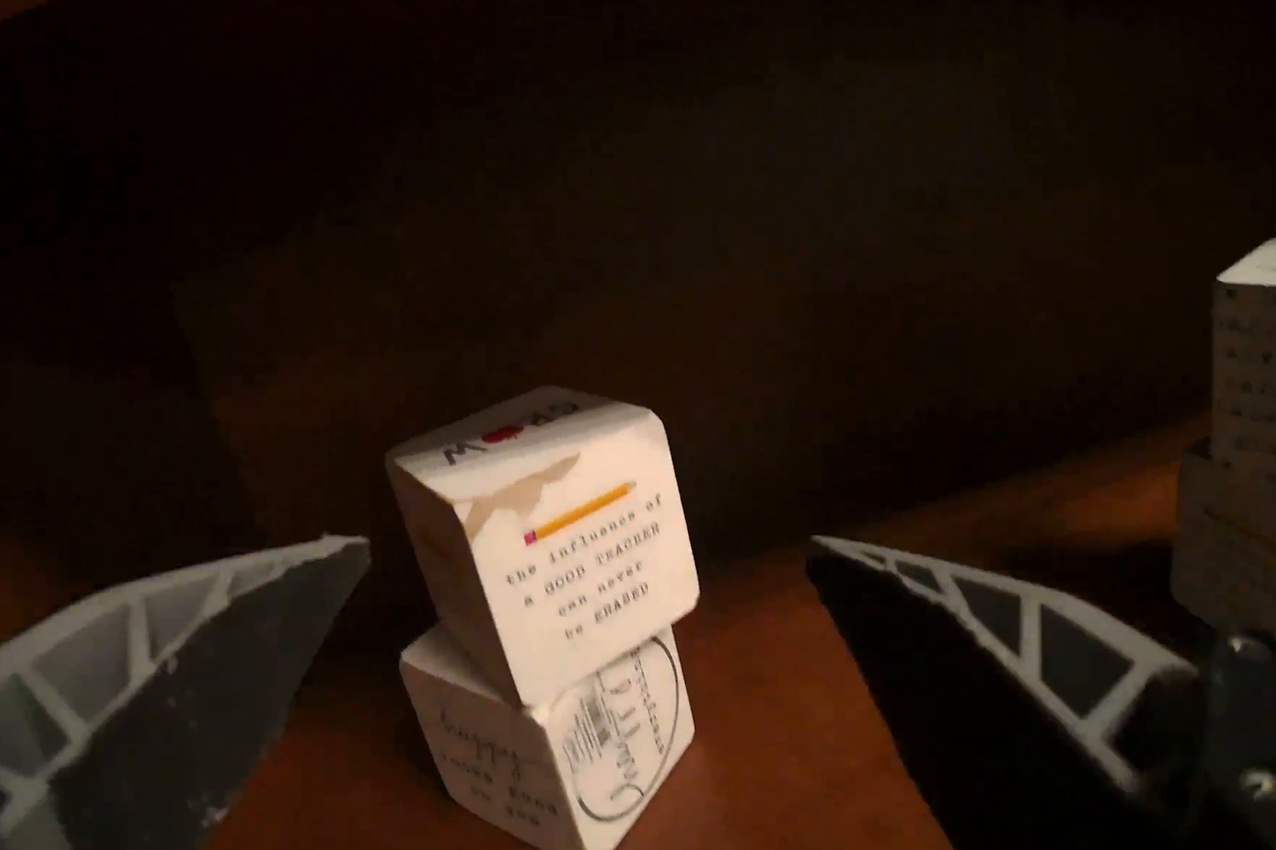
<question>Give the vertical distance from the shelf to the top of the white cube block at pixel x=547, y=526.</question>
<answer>It reaches 6.0 in.</answer>
